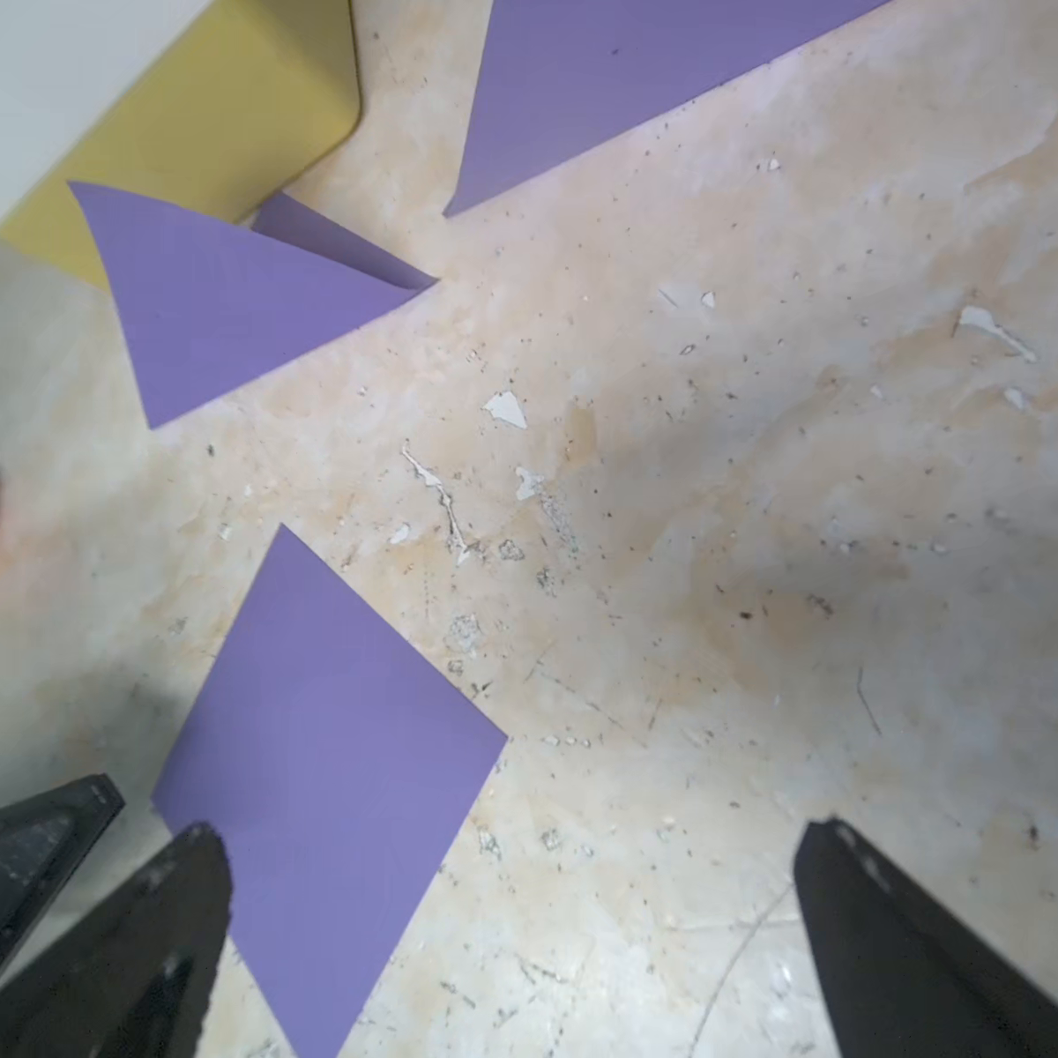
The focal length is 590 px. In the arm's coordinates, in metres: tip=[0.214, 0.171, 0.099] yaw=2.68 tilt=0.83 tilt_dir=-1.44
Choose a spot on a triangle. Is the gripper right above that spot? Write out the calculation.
Triangle: at (588, 68)
Spot straight below the gripper: (669, 761)
Offset right in the picture ≈ -0.012 m
Offset up in the picture ≈ 0.212 m
Picture right, in the arm's axes = (cos(yaw), sin(yaw)) = (cos(2.68), sin(2.68)) = (-0.895, 0.445)
Picture up, in the arm's axes = (-sin(yaw), cos(yaw)) = (-0.445, -0.895)
Move = offset right × picture right + offset up × picture up = -0.012 × (-0.895, 0.445) + 0.212 × (-0.445, -0.895) = (-0.084, -0.195) m
Target = tip + move = (0.214, 0.171) + (-0.084, -0.195) = (0.130, -0.024) m
Length of the move = √((-0.084)² + (-0.195)²) = 0.212 m
Lined up (within 0.02 m)? 0.212 ≥ 0.02, so no
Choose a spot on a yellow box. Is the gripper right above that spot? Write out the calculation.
Yellow box: at (247, 100)
Spot straight below the gripper: (669, 761)
Offset right in the picture ≈ -0.167 m
Offset up in the picture ≈ 0.255 m
Picture right, in the arm's axes = (cos(yaw), sin(yaw)) = (cos(2.68), sin(2.68)) = (-0.895, 0.445)
Picture up, in the arm's axes = (-sin(yaw), cos(yaw)) = (-0.445, -0.895)
Move = offset right × picture right + offset up × picture up = -0.167 × (-0.895, 0.445) + 0.255 × (-0.445, -0.895) = (0.036, -0.303) m
Target = tip + move = (0.214, 0.171) + (0.036, -0.303) = (0.250, -0.132) m
Length of the move = √(0.036² + (-0.303)²) = 0.305 m
Lined up (within 0.02 m)? 0.305 ≥ 0.02, so no
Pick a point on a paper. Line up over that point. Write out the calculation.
Paper: at (335, 755)
Spot straight below the gripper: (669, 761)
Offset right in the picture ≈ -0.133 m
Offset up in the picture ≈ -0.010 m
Picture right, in the arm's axes = (cos(yaw), sin(yaw)) = (cos(2.68), sin(2.68)) = (-0.895, 0.445)
Picture up, in the arm's axes = (-sin(yaw), cos(yaw)) = (-0.445, -0.895)
Move = offset right × picture right + offset up × picture up = -0.133 × (-0.895, 0.445) + (-0.010) × (-0.445, -0.895) = (0.123, -0.050) m
Target = tip + move = (0.214, 0.171) + (0.123, -0.050) = (0.337, 0.121) m
Length of the move = √(0.123² + (-0.050)²) = 0.133 m
Lined up already (within 0.02 m)? 0.133 ≥ 0.02, so no
